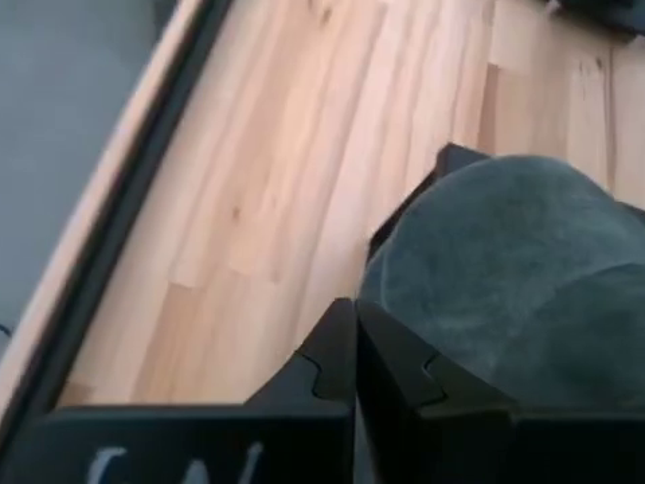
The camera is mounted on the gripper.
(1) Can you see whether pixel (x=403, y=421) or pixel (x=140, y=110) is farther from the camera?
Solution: Pixel (x=140, y=110)
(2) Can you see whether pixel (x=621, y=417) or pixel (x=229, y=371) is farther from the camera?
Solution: Pixel (x=229, y=371)
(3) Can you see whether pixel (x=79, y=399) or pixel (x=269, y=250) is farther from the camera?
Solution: Pixel (x=269, y=250)
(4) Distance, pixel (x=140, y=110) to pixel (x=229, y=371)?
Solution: Approx. 20.3 centimetres
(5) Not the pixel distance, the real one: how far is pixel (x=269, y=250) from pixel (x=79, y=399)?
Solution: Approx. 15.5 centimetres
